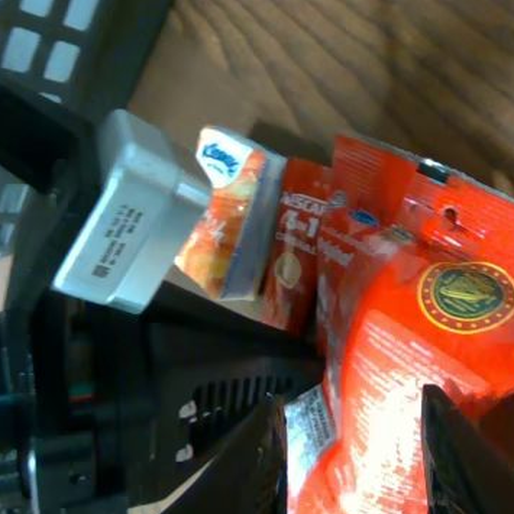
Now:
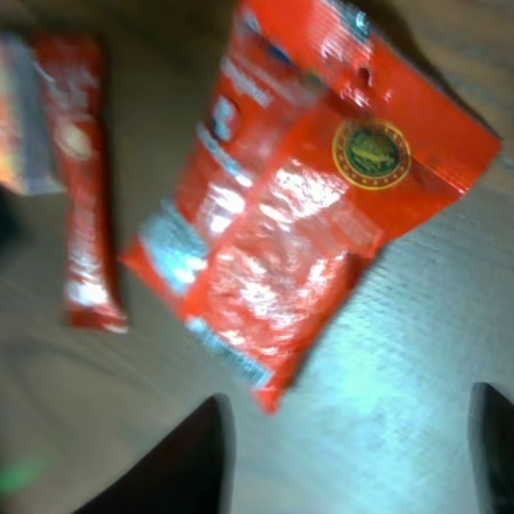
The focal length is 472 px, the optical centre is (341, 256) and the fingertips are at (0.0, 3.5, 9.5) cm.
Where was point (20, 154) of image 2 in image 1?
[227, 260]
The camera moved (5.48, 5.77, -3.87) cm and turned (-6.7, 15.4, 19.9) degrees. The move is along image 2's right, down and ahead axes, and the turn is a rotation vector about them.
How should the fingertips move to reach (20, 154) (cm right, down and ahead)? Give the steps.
Same point in image 1: (227, 260)
Lens distortion: small
Without the rotation = (227, 260) rotated by (6.7, -15.4, -19.9) degrees = (81, 269)
Parallax in y = 269 - 154 = 115 px
Pixels from centre = 269 - 256 = 13 px
Depth = (focal length × move down - pixels from centre × move ahead) / parallax = (472 × 5.77 - 13 × (-3.87)) / 115 = (2723.44 - (-50.31)) / 115 = 2773.75 / 115 = 24.1 cm
Right of the camera ≈ -16.6 cm
Down from the camera ≈ -5.3 cm
From the fingertips = (right, down, depth) - fingertips = (-16.6, -5.3, 24.1) - (0.0, 3.5, 9.5) = (-16.6, -8.8, 14.6) cm
If I closed now, would that point be between the fingertips? no
